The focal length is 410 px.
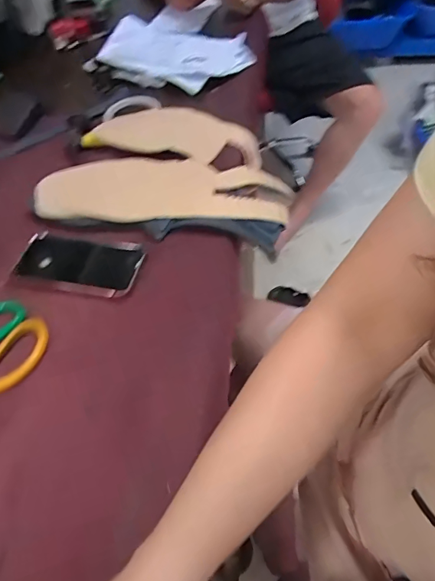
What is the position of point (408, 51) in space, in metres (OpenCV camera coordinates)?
(0.959, -1.199, 2.023)

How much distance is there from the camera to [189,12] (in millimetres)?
944

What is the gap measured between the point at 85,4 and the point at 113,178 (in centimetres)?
66.6

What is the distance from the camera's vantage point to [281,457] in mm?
253

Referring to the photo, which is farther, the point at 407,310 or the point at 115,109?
the point at 115,109

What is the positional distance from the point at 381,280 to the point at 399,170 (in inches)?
58.36

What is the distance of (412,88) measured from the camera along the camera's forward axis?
2100mm

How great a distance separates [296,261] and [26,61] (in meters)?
0.927

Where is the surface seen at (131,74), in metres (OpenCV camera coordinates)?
(-0.164, -0.411, 0.771)

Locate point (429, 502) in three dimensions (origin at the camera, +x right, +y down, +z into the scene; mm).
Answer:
(157, 156, 306)

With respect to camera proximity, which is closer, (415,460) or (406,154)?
(415,460)

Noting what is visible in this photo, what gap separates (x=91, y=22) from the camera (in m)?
1.017

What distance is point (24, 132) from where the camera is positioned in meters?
0.668

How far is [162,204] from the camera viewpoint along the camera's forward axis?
586 mm

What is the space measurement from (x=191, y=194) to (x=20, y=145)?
1.016 feet

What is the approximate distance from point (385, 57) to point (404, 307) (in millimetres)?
2237

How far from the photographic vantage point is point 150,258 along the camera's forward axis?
0.488 m

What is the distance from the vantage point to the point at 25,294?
1.497 feet

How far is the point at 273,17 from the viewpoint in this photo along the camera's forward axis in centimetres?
116.3

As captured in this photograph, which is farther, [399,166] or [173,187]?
[399,166]

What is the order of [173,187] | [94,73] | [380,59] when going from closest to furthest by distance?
1. [173,187]
2. [94,73]
3. [380,59]

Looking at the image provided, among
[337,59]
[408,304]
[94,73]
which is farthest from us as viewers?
[337,59]

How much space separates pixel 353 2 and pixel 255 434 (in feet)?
7.769
